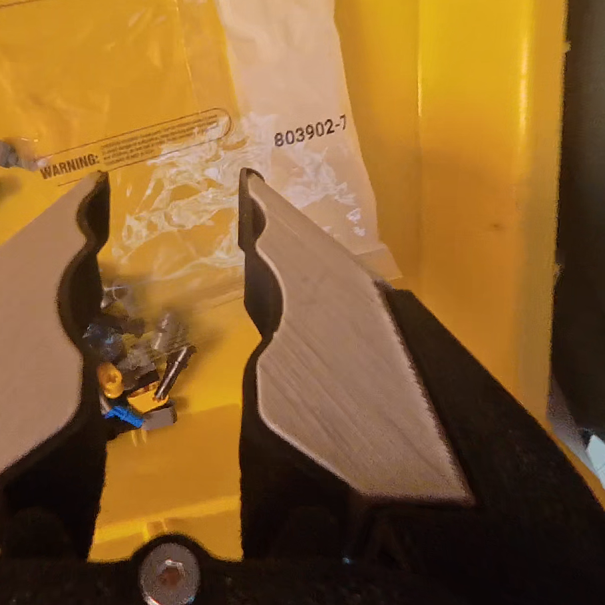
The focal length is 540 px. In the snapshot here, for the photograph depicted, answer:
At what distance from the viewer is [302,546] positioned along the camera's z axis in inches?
2.49

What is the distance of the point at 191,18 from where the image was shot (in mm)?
175

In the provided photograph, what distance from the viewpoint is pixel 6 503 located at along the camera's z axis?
60 millimetres

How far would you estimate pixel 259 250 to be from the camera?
0.106m

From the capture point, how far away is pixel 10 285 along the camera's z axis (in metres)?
0.087

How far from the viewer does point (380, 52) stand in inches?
8.27

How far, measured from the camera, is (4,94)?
0.157 metres

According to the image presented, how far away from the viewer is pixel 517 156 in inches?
7.62

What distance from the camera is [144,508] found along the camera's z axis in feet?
0.586
